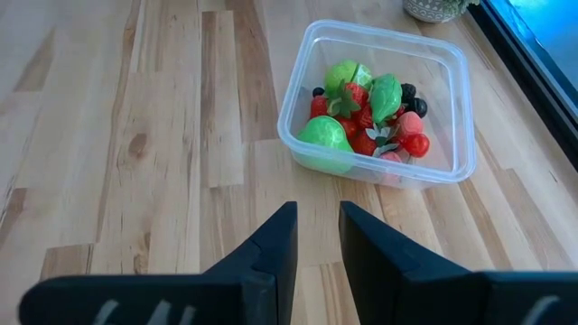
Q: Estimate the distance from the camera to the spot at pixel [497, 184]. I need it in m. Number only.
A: 0.310
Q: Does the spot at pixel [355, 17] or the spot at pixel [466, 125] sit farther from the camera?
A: spot at pixel [355, 17]
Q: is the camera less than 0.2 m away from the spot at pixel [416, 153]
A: No
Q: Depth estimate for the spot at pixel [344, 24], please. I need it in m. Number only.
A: 0.320
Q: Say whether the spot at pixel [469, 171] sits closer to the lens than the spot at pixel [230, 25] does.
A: Yes
